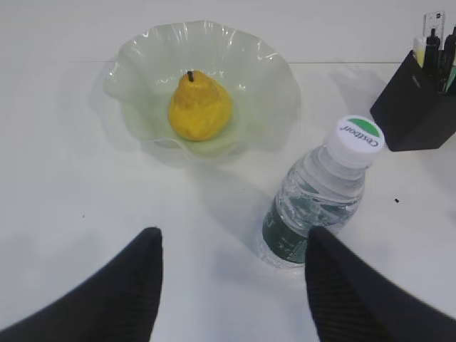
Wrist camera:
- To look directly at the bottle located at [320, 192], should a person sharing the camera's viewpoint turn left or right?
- Right.
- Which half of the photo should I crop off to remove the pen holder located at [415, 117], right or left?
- Right.
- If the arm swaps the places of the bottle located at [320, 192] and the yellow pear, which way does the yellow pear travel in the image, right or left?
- Right.
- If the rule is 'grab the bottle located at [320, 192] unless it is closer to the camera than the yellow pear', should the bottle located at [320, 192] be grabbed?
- No.
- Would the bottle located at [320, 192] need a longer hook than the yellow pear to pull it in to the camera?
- No.
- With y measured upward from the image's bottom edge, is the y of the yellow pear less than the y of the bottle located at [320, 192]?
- No.
